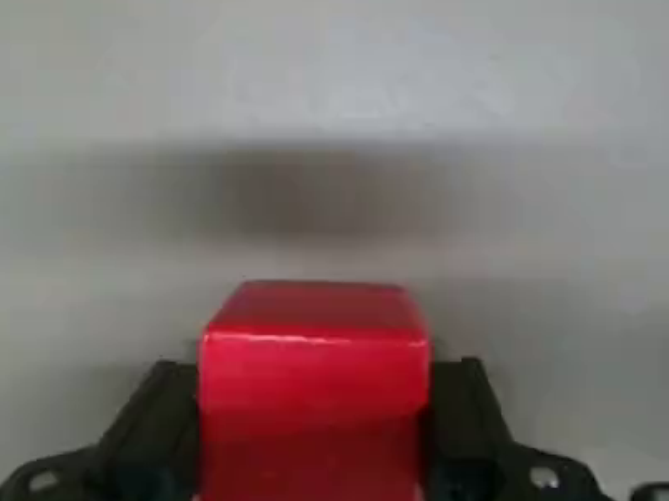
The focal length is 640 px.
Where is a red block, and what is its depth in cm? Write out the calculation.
Position in the image: (311, 438)
Opposite edges: (200, 412), (419, 417)
Apparent size = √((419 - 200)² + (417 - 412)²) = 219 px
Actual size ≈ 4.2 cm
Distance = focal length · actual size / apparent size = 640 · 4.2 / 219 = 12.3 cm
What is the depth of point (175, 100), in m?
0.181
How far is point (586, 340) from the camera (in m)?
0.188
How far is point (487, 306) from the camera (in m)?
0.187
